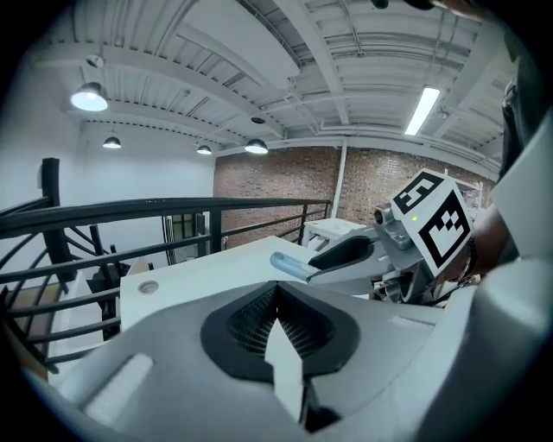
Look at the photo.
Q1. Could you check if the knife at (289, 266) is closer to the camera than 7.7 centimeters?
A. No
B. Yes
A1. A. No

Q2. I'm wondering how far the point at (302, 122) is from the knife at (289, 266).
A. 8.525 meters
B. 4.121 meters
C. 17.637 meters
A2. B. 4.121 meters

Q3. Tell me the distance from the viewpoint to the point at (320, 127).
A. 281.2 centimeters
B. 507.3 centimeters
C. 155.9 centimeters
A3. A. 281.2 centimeters

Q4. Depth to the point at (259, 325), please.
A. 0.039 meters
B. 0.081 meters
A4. B. 0.081 meters

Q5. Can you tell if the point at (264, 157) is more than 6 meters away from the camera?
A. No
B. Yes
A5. A. No

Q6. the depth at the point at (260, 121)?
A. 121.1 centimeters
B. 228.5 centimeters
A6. B. 228.5 centimeters

